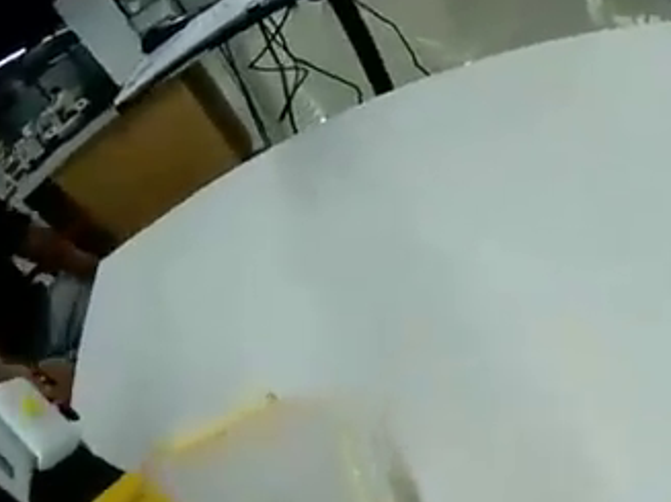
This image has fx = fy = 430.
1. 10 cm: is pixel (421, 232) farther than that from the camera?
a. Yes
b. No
a
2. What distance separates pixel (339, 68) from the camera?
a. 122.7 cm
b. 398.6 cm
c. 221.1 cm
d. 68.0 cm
c
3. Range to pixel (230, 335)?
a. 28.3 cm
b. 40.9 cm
a
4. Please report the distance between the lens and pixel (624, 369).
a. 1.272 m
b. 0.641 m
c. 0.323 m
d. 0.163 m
d
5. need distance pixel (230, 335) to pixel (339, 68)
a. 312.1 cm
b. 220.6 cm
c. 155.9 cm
b
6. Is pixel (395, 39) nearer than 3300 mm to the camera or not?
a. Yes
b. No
a
